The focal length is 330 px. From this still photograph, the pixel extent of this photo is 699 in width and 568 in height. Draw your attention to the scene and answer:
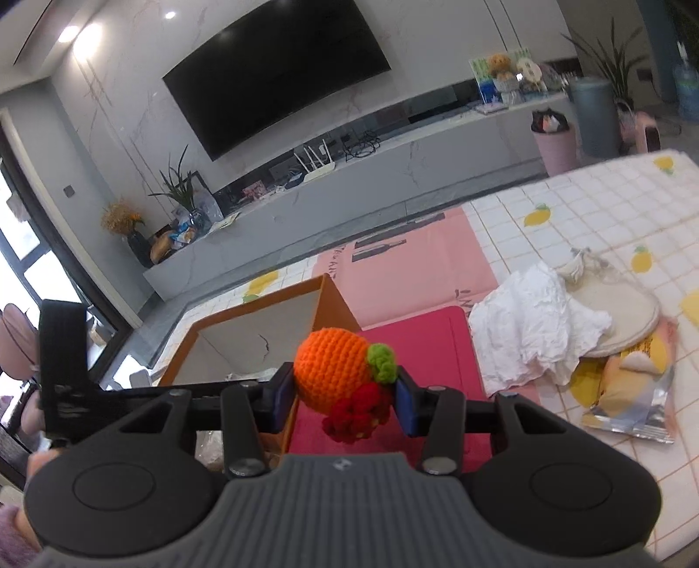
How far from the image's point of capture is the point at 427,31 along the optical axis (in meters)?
1.283

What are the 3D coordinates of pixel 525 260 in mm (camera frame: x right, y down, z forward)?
(228, -45, 369)

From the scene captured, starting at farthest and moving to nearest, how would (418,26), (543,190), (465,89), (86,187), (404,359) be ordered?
(86,187) > (465,89) > (418,26) > (543,190) > (404,359)

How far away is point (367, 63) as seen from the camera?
137.0 centimetres

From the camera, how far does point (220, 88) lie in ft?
4.885

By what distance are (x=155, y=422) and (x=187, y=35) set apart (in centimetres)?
224.6

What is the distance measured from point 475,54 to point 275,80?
3.632 feet

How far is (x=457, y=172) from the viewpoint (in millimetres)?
1540

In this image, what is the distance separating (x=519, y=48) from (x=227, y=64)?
5.360ft

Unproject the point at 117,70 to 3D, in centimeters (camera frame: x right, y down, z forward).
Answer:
(-157.7, -156.3, 143.6)

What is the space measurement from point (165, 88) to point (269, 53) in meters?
0.773

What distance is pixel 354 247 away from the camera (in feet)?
1.947

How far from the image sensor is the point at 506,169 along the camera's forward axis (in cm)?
147.3

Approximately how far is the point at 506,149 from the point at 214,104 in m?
1.625

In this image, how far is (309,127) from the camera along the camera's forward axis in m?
1.715

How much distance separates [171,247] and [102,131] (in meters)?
1.123

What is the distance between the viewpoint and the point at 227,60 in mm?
1378

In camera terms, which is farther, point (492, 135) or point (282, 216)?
point (282, 216)

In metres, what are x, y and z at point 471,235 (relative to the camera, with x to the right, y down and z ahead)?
(0.191, -0.092, 0.465)

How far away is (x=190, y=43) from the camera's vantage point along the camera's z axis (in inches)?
54.13

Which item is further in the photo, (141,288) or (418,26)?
(141,288)

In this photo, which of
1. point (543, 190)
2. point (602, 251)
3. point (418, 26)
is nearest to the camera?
point (602, 251)
